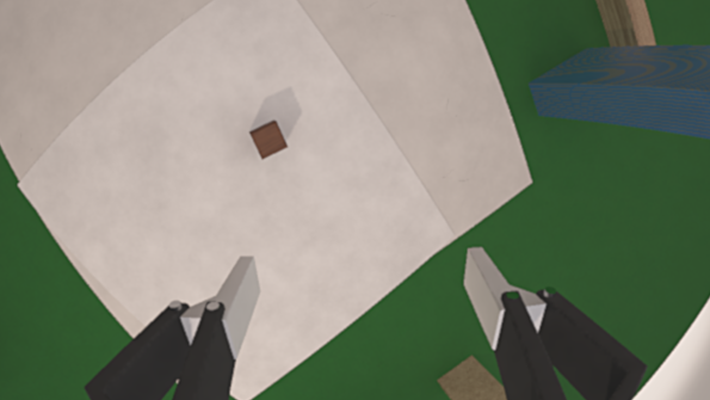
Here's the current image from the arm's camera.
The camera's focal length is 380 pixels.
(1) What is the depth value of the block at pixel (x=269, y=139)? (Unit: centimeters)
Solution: About 42 cm from the camera.
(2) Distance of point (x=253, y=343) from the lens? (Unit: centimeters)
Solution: The depth is 51 cm.
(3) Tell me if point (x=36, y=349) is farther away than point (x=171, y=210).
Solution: yes
